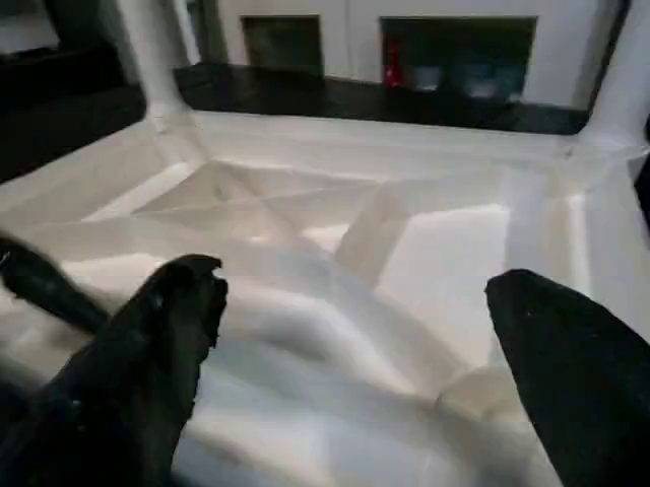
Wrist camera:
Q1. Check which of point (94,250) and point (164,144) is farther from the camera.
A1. point (164,144)

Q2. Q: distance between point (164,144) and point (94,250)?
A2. The distance is about 202 mm.

